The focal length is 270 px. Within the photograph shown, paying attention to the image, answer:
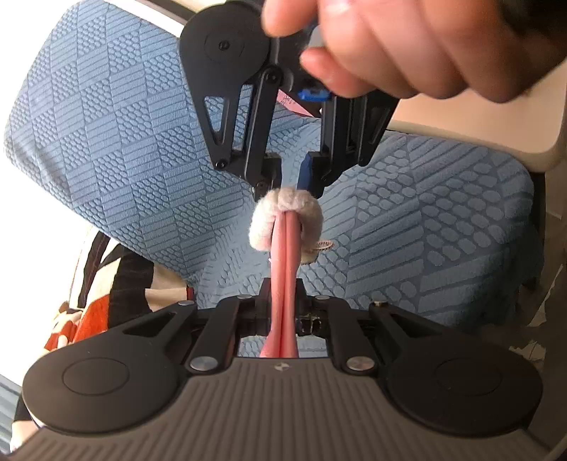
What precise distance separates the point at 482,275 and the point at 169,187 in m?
0.445

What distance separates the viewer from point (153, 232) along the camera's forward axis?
0.443 metres

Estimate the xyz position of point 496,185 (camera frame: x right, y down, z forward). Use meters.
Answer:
(0.144, -0.028, 0.139)

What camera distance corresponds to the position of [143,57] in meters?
0.335

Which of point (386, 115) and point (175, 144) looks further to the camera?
point (175, 144)

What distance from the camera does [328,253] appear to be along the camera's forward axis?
0.250m

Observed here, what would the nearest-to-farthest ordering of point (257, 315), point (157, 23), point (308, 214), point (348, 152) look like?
1. point (257, 315)
2. point (308, 214)
3. point (348, 152)
4. point (157, 23)

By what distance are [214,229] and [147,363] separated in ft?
1.405

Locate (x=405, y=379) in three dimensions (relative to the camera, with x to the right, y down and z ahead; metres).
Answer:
(0.029, 0.037, 0.052)

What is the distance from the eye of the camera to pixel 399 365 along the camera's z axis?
0.187ft

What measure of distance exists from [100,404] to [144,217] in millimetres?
446

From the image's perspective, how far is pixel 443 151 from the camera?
0.622 ft

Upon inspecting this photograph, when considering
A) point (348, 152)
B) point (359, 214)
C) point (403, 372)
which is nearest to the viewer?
point (403, 372)

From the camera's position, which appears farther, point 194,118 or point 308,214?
point 194,118

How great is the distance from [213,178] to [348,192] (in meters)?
0.262

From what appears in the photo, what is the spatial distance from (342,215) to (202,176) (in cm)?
27.6

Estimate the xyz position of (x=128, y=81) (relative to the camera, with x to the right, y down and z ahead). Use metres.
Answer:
(-0.258, -0.239, 0.343)

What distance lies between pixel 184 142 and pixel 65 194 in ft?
0.829

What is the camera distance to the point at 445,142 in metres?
0.191

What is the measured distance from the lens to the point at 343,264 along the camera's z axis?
0.749 feet

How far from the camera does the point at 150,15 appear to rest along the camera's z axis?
30.6 cm

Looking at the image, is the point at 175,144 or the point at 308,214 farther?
the point at 175,144

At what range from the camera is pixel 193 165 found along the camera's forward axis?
0.428 metres
